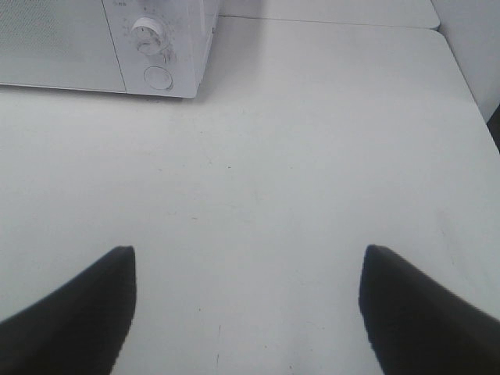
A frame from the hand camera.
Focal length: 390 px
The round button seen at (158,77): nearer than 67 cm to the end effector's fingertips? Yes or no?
yes
